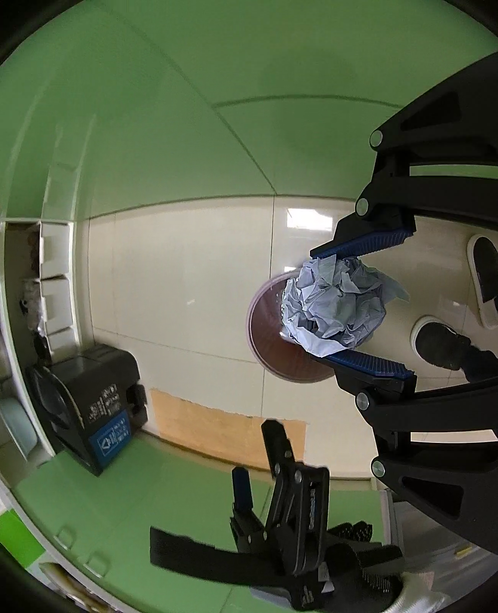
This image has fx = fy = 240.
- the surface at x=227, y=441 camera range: 77 cm.
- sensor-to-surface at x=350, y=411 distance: 63 cm.
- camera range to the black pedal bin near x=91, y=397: 57 cm.
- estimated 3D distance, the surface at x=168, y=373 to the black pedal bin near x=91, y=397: 30 cm.
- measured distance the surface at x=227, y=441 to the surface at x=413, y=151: 93 cm.
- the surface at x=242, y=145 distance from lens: 27 cm.
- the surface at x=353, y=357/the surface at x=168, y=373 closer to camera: The surface at x=353, y=357.
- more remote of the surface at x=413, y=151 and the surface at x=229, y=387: The surface at x=229, y=387.
